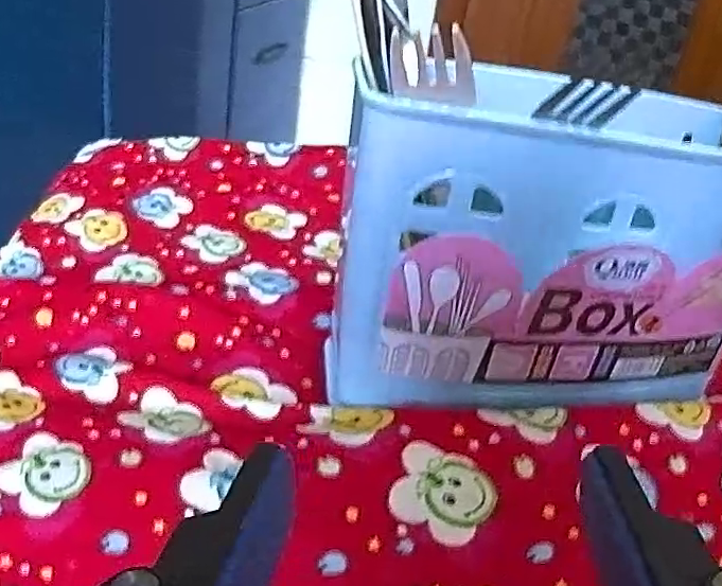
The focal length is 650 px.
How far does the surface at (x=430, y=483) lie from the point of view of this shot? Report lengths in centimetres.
23.2
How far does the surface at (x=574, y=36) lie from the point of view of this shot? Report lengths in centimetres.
130.4
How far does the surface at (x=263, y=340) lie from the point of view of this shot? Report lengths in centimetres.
31.3
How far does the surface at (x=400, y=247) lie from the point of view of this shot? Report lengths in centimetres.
23.1
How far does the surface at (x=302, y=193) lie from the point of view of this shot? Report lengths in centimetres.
43.8
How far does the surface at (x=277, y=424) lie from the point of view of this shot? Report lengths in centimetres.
26.5
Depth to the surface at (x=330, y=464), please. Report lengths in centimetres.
23.4
